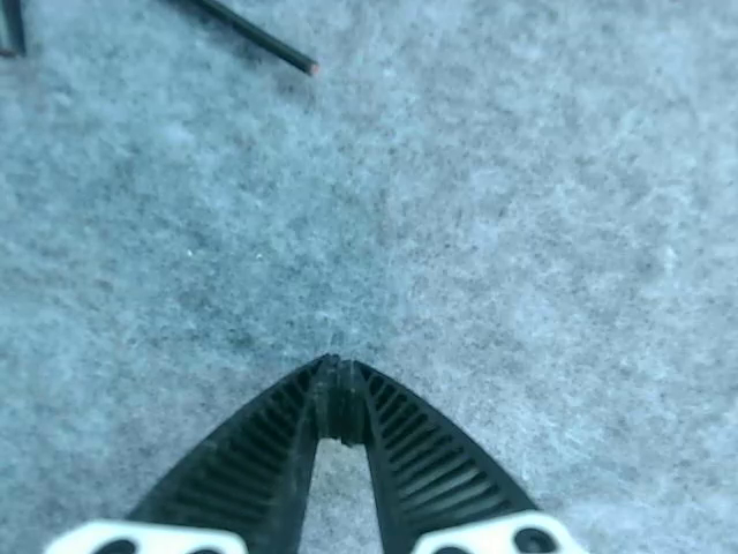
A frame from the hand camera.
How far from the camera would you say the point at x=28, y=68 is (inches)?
4.5 in
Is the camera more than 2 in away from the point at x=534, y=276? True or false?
true
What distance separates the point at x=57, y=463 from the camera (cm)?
12.6 cm
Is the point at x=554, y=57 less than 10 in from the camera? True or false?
true
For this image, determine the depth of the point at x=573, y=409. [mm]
132 mm
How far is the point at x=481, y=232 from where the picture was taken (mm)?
124 mm
